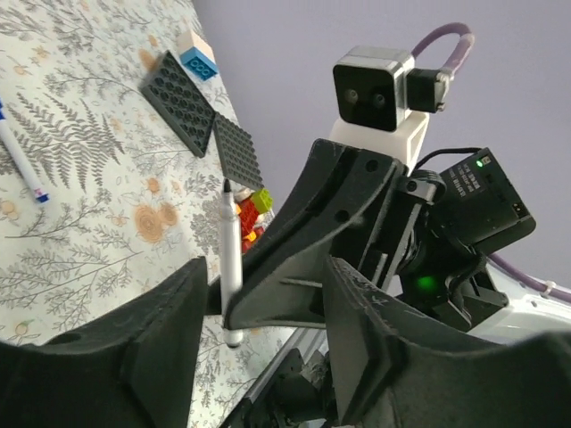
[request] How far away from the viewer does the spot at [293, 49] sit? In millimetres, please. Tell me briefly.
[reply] Approximately 774 mm.
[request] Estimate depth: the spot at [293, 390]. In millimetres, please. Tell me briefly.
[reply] Maybe 506 mm.
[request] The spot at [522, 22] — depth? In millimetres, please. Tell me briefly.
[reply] It's roughly 652 mm from the lens.
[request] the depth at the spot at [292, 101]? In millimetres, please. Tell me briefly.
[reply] About 786 mm from the camera.
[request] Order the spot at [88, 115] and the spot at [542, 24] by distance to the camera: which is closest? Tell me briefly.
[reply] The spot at [88, 115], it seems.
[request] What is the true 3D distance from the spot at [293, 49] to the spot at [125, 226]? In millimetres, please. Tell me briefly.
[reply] Somewhere around 546 mm.
